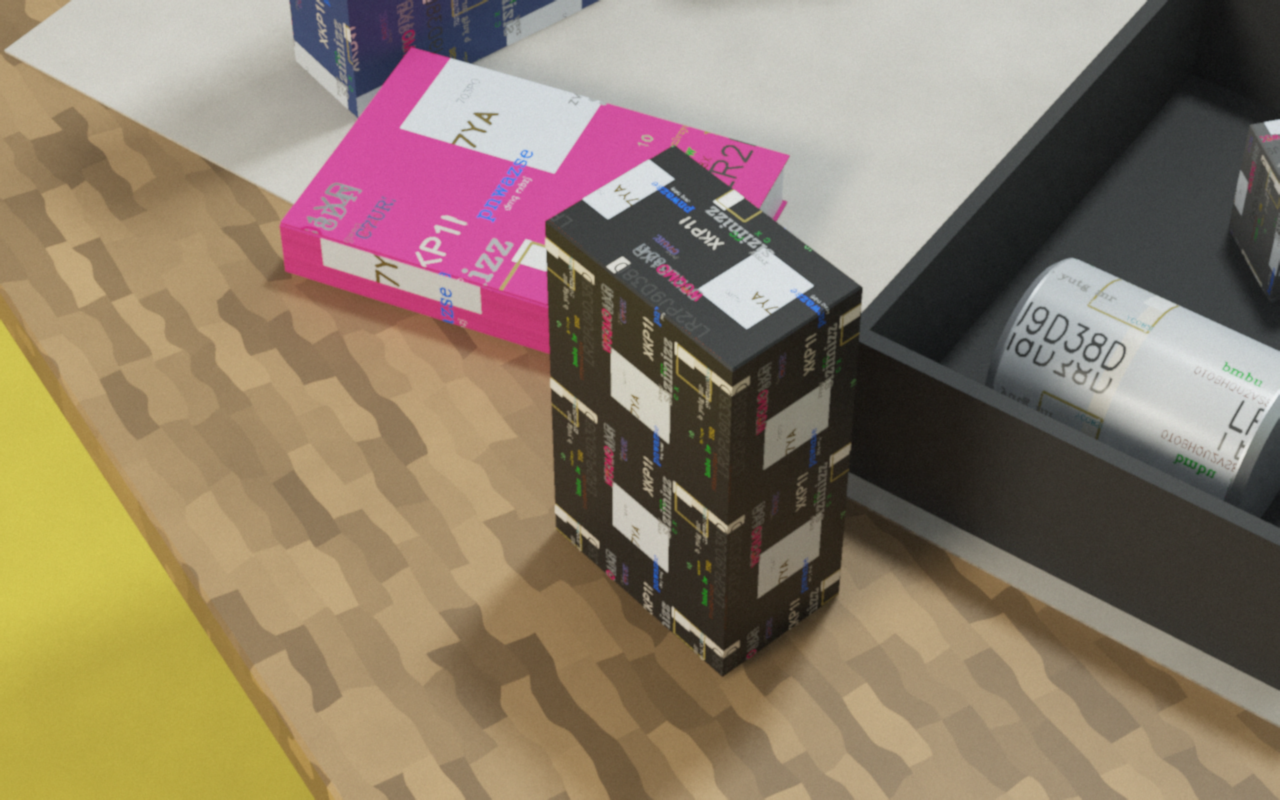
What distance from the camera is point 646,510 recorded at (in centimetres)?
104.3

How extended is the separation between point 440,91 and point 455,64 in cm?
1.9

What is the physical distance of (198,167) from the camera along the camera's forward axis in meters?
1.26

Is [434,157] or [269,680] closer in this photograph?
[269,680]

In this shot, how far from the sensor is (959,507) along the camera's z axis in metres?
1.10

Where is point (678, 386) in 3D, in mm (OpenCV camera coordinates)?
(13, -5, 976)

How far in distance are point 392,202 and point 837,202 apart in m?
0.20

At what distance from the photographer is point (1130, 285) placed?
3.626 ft

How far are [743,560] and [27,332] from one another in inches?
13.78

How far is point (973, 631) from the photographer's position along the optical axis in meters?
1.08

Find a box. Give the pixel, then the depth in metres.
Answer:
(700, 404), 0.970 metres

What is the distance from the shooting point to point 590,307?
1.00 meters

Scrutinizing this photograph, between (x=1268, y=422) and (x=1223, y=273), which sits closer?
(x=1268, y=422)

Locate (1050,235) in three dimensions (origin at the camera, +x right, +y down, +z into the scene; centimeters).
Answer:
(17.7, -7.1, 122.1)

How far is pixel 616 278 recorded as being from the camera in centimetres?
97.2

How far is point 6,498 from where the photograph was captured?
2030 mm

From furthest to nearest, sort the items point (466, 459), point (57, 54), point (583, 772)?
point (57, 54) → point (466, 459) → point (583, 772)

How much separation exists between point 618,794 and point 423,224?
0.929 feet
